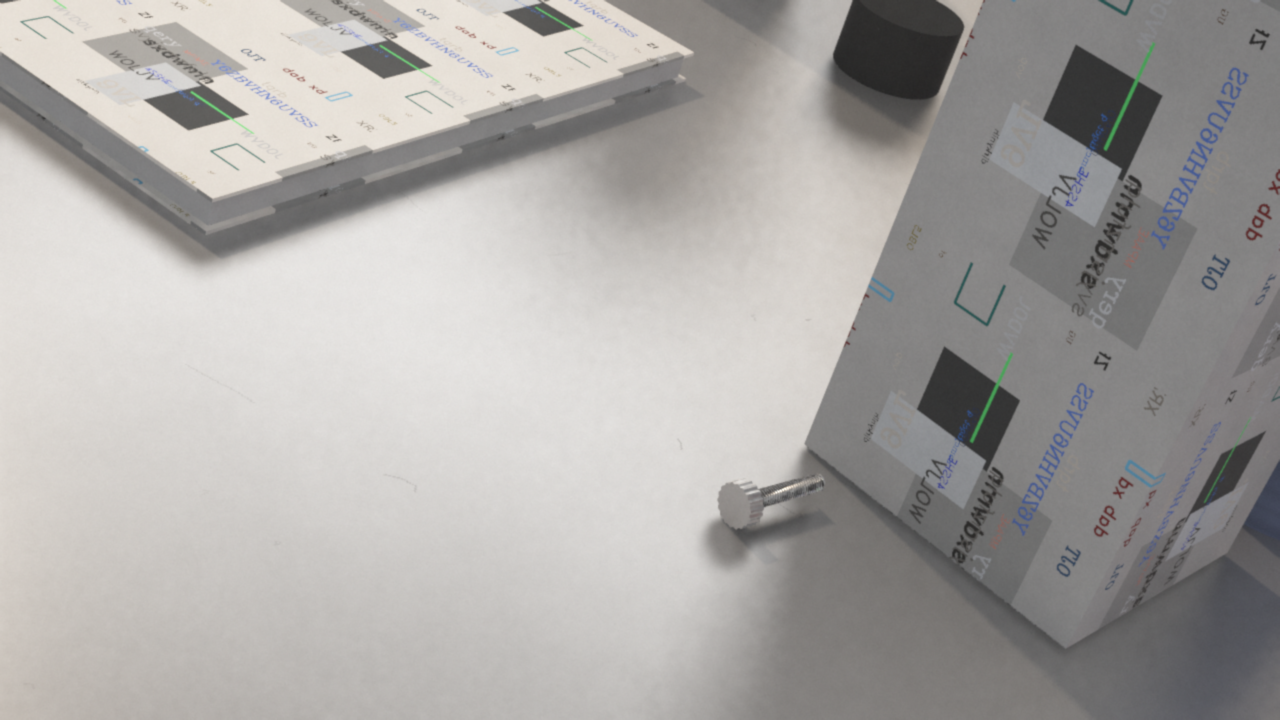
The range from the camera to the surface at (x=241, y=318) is 41.2 cm.
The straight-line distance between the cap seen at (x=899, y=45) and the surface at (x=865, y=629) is 26.6 cm.
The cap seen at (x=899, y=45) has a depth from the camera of 60.4 cm.
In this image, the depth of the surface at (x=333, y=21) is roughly 52.1 cm.
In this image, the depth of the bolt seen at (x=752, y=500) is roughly 39.5 cm.
